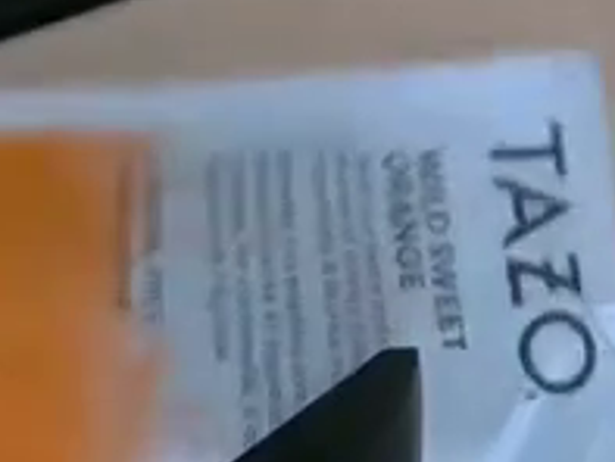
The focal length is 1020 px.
**Question:** Let me know the depth of the surface at <23, 257>. No need to be exact.
**Answer:** 13 cm

**Question:** Could you work out the distance between the surface at <23, 257> and the surface at <273, 310>? No need to be exact.
**Answer:** 3 cm

**Question:** What depth does the camera see the surface at <70, 413> at? No need to be exact.
**Answer:** 12 cm

**Question:** Roughly how far is the surface at <198, 32> from the surface at <466, 316> in the actual scene? No need to be exact.
**Answer:** 5 cm

**Question:** is the surface at <466, 316> further away than 23 cm from cam
**Answer:** no

**Question:** i need the depth for the surface at <307, 201>
No need to be exact.
**Answer:** 13 cm

**Question:** How far away does the surface at <198, 32> sit from the point where this was shot? No need to be exact.
**Answer:** 13 cm

**Question:** Is distance camera to the surface at <254, 263> smaller than 20 cm?
**Answer:** yes

